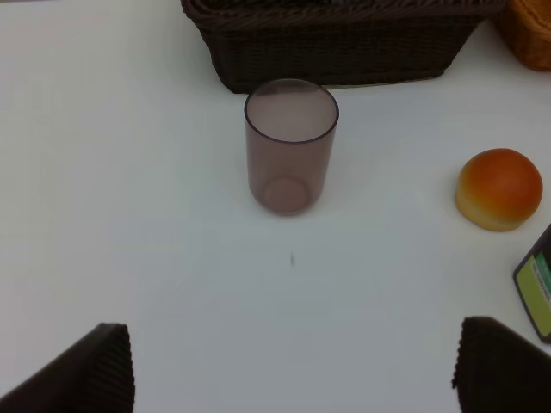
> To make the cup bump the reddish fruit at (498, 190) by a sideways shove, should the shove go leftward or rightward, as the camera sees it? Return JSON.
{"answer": "rightward"}
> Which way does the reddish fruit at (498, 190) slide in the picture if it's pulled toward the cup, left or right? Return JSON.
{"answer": "left"}
